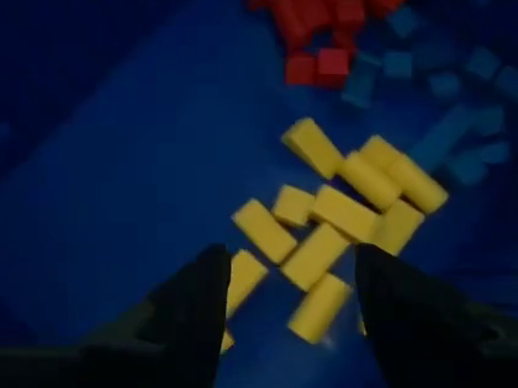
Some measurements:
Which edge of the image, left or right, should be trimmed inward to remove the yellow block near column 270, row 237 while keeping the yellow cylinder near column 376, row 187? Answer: left
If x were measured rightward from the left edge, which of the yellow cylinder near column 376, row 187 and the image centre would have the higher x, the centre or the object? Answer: the object
